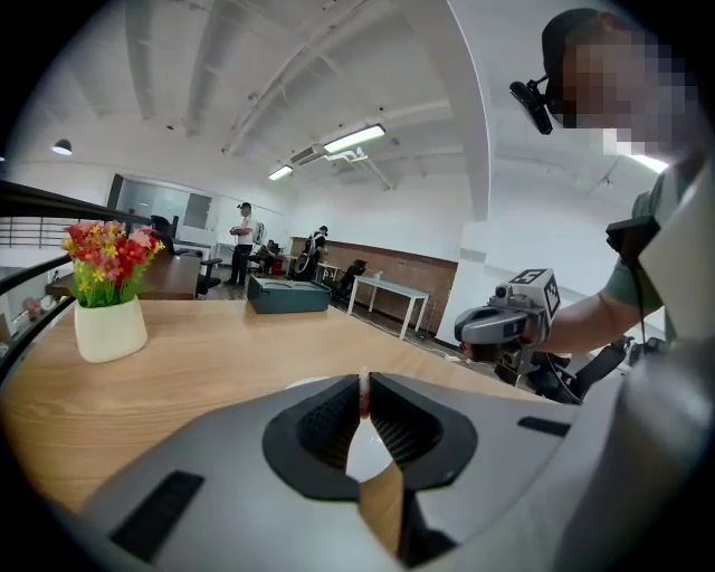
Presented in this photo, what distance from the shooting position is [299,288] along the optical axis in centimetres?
50.0

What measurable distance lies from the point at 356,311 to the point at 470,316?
3.320m

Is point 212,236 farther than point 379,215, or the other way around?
point 379,215

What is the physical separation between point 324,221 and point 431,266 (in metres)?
3.204

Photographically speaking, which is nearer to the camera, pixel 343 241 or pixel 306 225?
pixel 343 241

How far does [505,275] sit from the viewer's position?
215.6 centimetres

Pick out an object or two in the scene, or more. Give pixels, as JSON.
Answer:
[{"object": "shrimp", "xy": [362, 388]}]

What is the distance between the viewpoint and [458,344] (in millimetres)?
2490

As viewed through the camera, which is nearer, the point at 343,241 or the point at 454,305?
the point at 454,305

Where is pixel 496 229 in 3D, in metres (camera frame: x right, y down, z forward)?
(2.161, -0.950, 2.192)

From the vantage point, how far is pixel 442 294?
2880 mm

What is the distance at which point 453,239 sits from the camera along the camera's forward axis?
2698mm

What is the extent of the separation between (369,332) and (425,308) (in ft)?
9.341

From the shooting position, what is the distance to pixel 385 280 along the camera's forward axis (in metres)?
3.575

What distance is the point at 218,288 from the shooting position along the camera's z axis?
2568 mm

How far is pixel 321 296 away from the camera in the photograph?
21.97 inches

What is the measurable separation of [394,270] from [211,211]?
5.528 metres

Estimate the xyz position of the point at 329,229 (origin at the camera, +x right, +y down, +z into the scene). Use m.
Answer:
(-0.867, -1.643, 4.475)
